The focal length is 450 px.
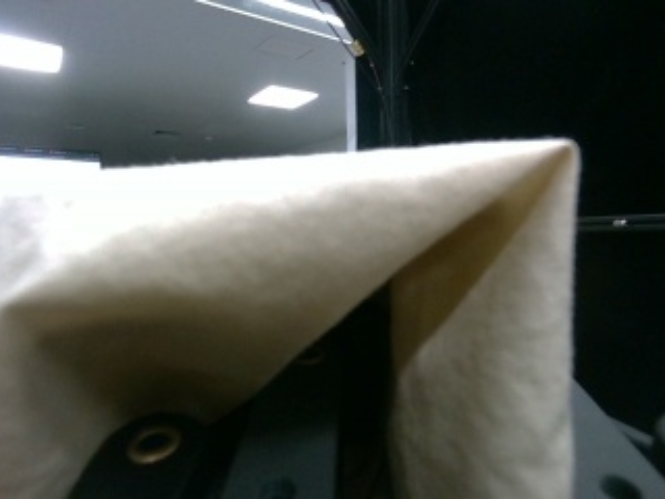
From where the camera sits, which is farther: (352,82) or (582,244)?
(352,82)

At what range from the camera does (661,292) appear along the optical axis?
1.050 m

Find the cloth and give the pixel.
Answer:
[250,312]

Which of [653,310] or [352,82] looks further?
[352,82]

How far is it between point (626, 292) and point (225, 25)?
3.721 metres

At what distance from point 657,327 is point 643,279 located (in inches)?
4.67

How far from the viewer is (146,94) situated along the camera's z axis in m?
4.964

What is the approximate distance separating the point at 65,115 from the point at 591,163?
5.639 metres

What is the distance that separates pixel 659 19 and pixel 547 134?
0.346 meters

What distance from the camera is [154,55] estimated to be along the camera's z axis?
164.15 inches

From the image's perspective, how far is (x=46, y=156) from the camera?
529.8 centimetres

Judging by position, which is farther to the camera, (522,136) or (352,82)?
(352,82)

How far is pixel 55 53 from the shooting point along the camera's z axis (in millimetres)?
3867

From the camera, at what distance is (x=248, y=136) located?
643.0cm

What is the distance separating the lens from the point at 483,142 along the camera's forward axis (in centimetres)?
140.8

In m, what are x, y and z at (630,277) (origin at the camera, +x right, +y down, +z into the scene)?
(0.750, 0.071, 1.104)

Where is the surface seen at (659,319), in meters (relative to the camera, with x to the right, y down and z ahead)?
(0.791, 0.168, 1.056)

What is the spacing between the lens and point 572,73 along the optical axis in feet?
3.777
